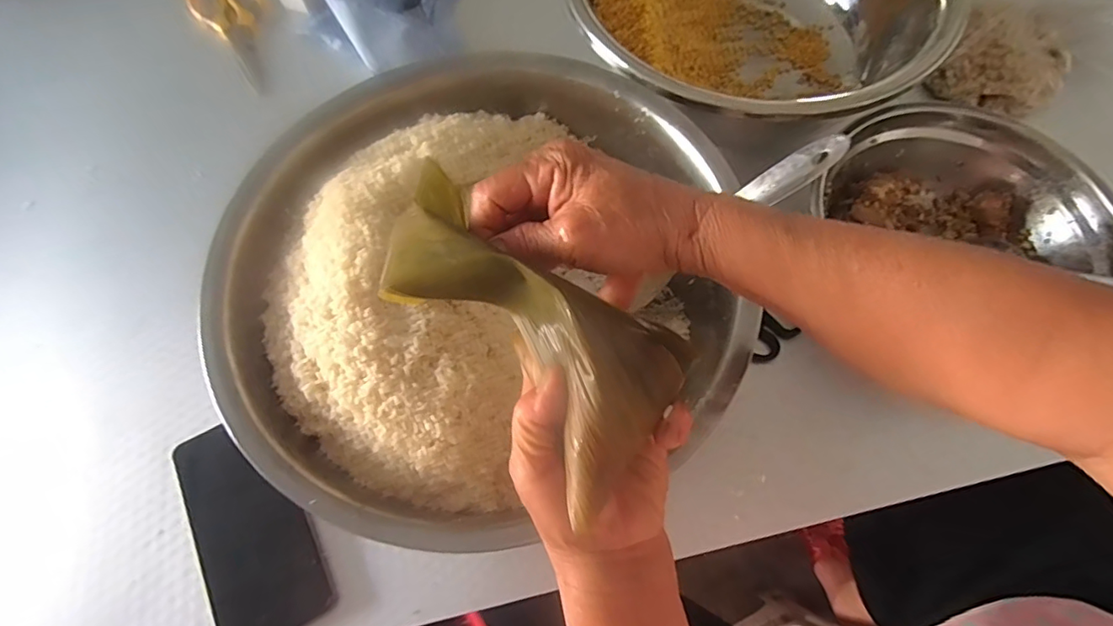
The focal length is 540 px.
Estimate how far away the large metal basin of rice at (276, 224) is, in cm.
41.6
